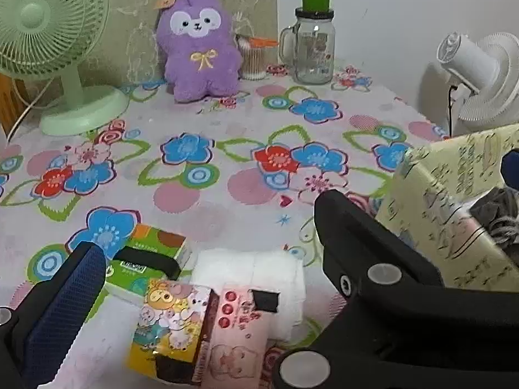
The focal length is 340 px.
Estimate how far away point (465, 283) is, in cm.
18.3
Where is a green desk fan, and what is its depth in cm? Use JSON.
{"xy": [37, 1], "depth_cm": 35.9}
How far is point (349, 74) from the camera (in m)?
0.675
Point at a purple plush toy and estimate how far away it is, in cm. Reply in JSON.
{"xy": [195, 36], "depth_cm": 56.2}
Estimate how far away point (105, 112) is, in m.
0.545
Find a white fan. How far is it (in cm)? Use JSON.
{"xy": [499, 68], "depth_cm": 64.8}
